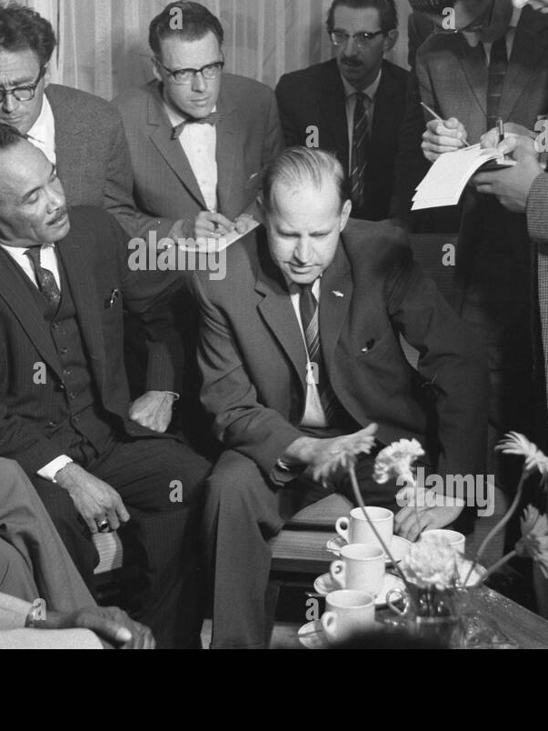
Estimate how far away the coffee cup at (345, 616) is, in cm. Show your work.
Edges: (321, 617), (375, 617)
True size ≈ 8.8 cm
Size in pixels = 375 − 321 = 54 px
Focal length ≈ 1190 px
Distance = focal length × true size ÷ size in pixels = 1190 × 8.8 ÷ 54 = 193.9 cm
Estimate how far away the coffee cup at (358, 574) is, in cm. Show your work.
Edges: (330, 570), (386, 570)
True size ≈ 9.8 cm
Size in pixels = 386 − 330 = 56 px
Distance = focal length × true size ÷ size in pixels = 1190 × 9.8 ÷ 56 = 208.2 cm
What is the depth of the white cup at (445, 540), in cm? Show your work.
Edges: (420, 535), (465, 550)
True size ≈ 8.5 cm
Size in pixels = √((465 − 420)² + (550 − 535)²) = 47 px
Distance = focal length × true size ÷ size in pixels = 1190 × 8.5 ÷ 47 = 215.2 cm
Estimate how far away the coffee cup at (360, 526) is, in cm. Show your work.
Edges: (334, 524), (393, 526)
True size ≈ 11.0 cm
Size in pixels = √((393 − 334)² + (526 − 524)²) = 59 px
Distance = focal length × true size ÷ size in pixels = 1190 × 11.0 ÷ 59 = 221.9 cm
